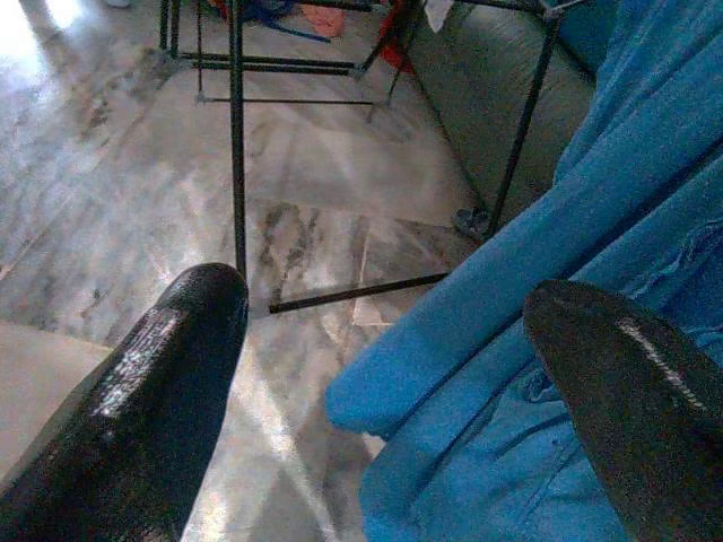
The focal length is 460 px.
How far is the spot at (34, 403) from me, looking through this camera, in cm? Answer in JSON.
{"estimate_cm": 66.9}
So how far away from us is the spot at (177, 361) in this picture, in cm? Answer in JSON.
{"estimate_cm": 6.6}
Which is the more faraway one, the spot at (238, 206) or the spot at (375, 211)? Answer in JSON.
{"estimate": "spot at (375, 211)"}
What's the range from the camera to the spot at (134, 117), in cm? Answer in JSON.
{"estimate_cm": 105.7}
